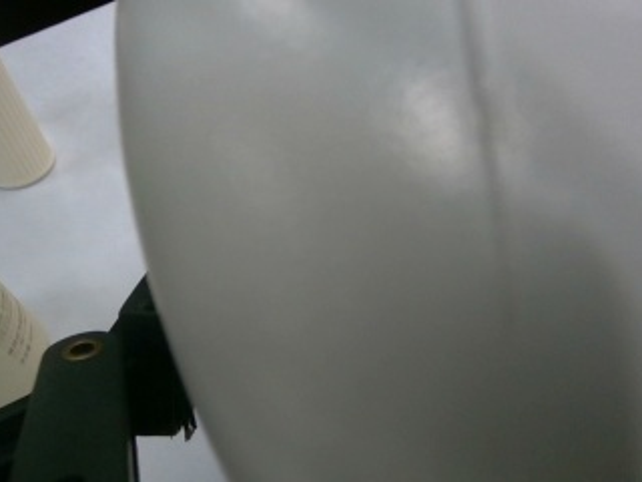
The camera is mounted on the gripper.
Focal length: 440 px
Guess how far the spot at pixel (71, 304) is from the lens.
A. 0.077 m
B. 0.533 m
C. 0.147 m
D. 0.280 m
D.
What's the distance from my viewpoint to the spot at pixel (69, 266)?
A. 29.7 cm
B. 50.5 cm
A.
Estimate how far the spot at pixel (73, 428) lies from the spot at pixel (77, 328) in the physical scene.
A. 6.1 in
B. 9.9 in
B.
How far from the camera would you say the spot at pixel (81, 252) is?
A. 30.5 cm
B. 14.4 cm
A.
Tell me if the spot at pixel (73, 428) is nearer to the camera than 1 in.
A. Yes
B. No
B.
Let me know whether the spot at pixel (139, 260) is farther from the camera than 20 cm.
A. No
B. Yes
B.
